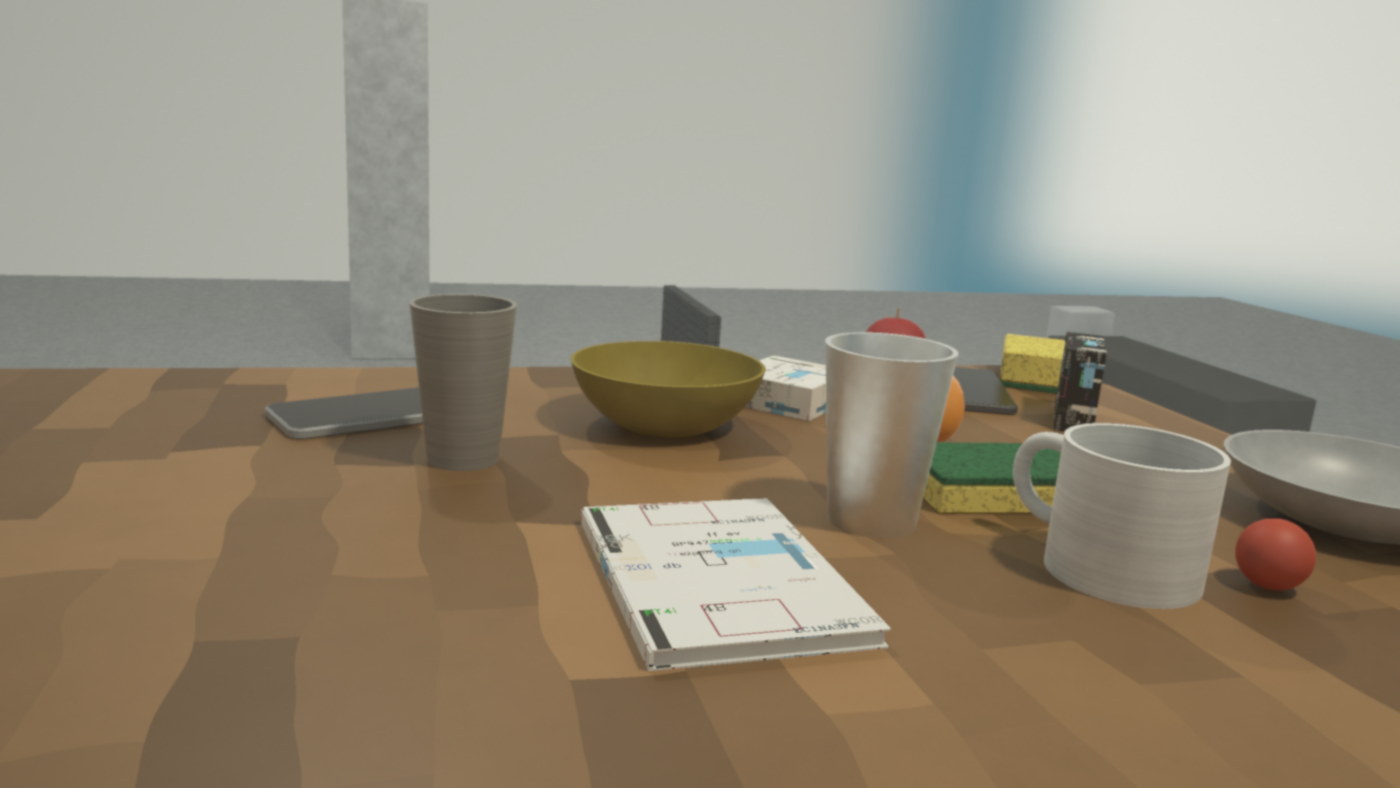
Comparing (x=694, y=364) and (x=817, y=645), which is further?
(x=694, y=364)

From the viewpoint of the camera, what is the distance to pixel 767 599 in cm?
50.1

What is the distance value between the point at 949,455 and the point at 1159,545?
0.589 feet

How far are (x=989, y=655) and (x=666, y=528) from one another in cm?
19.0

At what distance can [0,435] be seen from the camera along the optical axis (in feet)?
2.267

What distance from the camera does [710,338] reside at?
9.287 ft

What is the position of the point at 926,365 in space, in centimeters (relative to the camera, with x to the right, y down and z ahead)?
(12.8, -1.6, 57.6)

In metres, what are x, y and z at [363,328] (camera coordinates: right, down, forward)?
(-1.158, -0.225, 3.511)

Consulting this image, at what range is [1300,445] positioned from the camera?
0.761 m

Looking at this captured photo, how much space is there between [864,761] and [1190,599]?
0.254 metres

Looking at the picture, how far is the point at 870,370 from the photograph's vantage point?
579 millimetres

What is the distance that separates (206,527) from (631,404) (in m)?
0.291

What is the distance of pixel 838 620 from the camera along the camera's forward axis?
48.5 centimetres

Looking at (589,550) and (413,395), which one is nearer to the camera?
(589,550)

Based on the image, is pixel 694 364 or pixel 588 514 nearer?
pixel 588 514

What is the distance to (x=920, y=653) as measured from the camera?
0.480 metres

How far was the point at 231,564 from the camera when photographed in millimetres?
525
